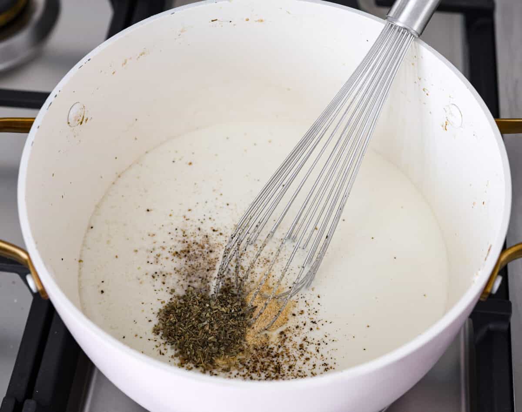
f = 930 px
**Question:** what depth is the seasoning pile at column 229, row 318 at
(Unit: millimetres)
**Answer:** It's 444 millimetres away.

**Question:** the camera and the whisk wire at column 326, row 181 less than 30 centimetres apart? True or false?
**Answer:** False

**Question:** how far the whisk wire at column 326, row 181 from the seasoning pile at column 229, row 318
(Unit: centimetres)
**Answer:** Just about 10.3 centimetres.

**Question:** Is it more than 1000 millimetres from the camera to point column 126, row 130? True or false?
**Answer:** False

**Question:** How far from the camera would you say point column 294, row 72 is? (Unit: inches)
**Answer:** Roughly 20.4 inches from the viewpoint.

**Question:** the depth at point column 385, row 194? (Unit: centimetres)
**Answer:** Estimated at 50.9 centimetres.

